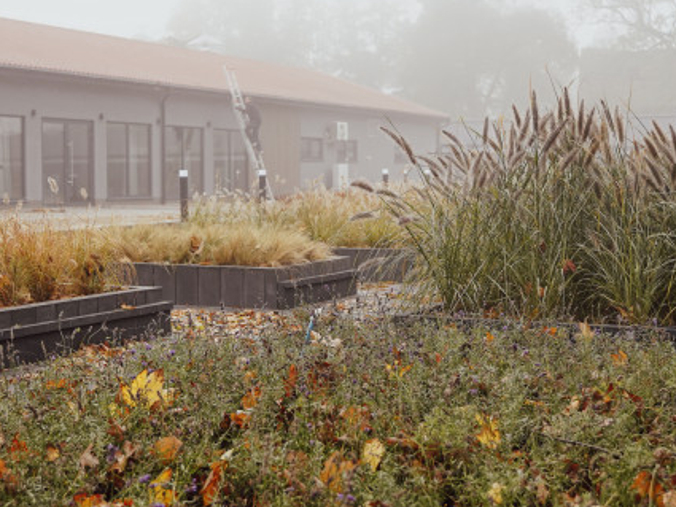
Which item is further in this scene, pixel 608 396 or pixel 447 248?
pixel 447 248

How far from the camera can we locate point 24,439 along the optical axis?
3826 millimetres

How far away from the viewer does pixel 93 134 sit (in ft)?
86.1

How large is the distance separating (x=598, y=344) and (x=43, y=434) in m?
2.83

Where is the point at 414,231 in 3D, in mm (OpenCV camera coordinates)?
(495, -145, 7375)

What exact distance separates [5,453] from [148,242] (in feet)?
23.9

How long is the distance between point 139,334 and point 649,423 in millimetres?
4768

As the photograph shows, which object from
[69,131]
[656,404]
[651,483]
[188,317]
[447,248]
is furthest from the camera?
[69,131]

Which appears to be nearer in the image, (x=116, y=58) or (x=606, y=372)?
(x=606, y=372)

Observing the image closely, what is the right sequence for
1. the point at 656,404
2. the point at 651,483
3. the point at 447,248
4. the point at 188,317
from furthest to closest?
the point at 188,317 > the point at 447,248 > the point at 656,404 > the point at 651,483

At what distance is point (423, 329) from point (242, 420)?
197cm

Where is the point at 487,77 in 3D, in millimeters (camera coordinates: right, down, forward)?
(7848, -9324, 59684)

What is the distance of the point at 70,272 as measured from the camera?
8377 mm

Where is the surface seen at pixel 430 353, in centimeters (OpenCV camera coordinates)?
(41, 45, 504)

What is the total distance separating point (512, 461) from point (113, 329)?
4.88 meters

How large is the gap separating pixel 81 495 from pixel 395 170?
127 ft

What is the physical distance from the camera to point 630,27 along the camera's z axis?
188ft

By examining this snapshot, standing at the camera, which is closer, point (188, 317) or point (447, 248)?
point (447, 248)

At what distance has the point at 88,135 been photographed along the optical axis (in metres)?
26.2

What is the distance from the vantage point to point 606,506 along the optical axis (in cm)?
325

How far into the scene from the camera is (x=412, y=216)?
7493 millimetres

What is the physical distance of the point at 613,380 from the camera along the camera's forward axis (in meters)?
4.53

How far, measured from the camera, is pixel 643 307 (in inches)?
252
